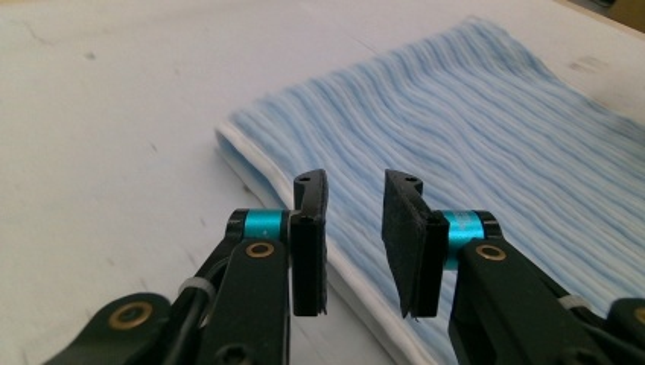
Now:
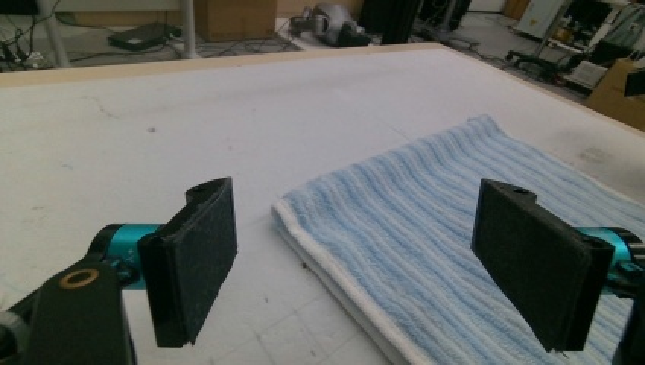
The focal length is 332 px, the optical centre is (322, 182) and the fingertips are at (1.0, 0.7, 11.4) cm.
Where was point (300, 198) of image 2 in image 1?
[251, 117]
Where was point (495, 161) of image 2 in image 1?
[473, 76]
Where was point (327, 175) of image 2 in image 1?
[283, 92]
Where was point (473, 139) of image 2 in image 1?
[456, 47]
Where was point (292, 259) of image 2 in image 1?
[234, 183]
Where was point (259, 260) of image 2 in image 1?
[198, 186]
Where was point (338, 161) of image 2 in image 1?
[295, 78]
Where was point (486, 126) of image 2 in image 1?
[472, 32]
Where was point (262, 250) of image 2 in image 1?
[203, 176]
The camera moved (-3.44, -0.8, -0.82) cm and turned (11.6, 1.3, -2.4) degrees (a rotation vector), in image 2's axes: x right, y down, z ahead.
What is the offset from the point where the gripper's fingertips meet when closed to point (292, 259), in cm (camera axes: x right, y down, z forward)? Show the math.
In image 1: (234, 183)
Lens distortion: small
With the camera's turn undone = (234, 183) rotated by (-11.6, -1.3, 2.4) degrees = (223, 247)
Shift in x = 223 - 292 = -69 px
Pixels from centre = 223 - 322 = -99 px
Depth = (focal length × move right - pixels from centre × move ahead) / shift = (332 × (-3.44) - (-99) × (-0.82)) / (-69) = (-1142.08 - 81.18) / (-69) = -1223.26 / (-69) = 17.7 cm
Right of the camera = (x - centre x) × depth / focal length = (292 - 322) × 17.7 / 332 = -1.6 cm
Down from the camera = (y - centre y) × depth / focal length = (259 - 182) × 17.7 / 332 = 4.1 cm
Offset = (right, down, depth) - fingertips = (-1.6, 4.1, 17.7) - (1.0, 0.7, 11.4) = (-2.6, 3.4, 6.3) cm
Would the fingertips close on that exact spot? no
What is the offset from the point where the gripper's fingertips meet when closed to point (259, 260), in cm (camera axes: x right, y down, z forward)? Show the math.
In image 1: (198, 186)
Lens distortion: small
With the camera's turn undone = (198, 186) rotated by (-11.6, -1.3, 2.4) degrees = (185, 249)
Shift in x = 185 - 259 = -74 px
Pixels from centre = 185 - 322 = -137 px
Depth = (focal length × move right - pixels from centre × move ahead) / shift = (332 × (-3.44) - (-137) × (-0.82)) / (-74) = (-1142.08 - 112.34) / (-74) = -1254.42 / (-74) = 17.0 cm
Right of the camera = (x - centre x) × depth / focal length = (259 - 322) × 17.0 / 332 = -3.2 cm
Down from the camera = (y - centre y) × depth / focal length = (260 - 182) × 17.0 / 332 = 4.0 cm
Offset = (right, down, depth) - fingertips = (-3.2, 4.0, 17.0) - (1.0, 0.7, 11.4) = (-4.2, 3.3, 5.6) cm
Would the fingertips close on that exact spot? no
